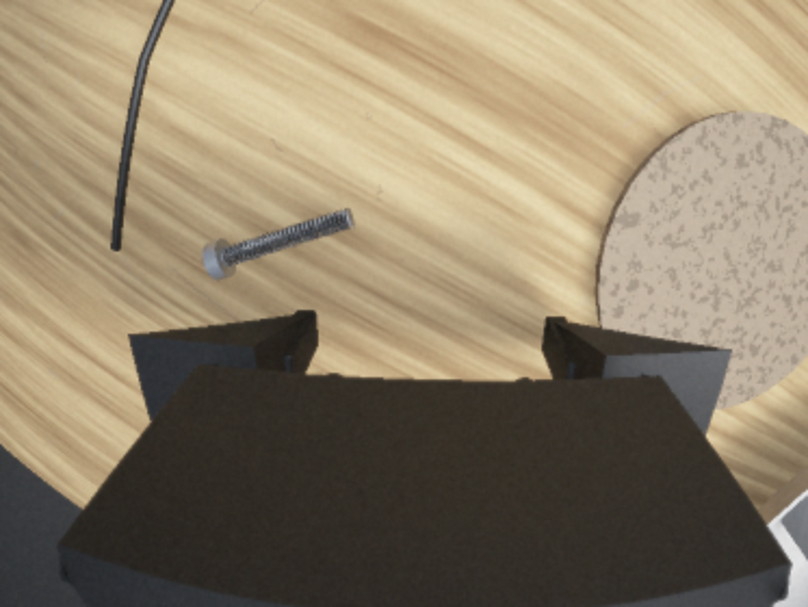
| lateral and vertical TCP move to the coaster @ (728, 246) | 89 mm to the right and 26 mm up. |
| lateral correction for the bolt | 56 mm to the left. |
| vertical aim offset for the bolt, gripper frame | 23 mm up. |
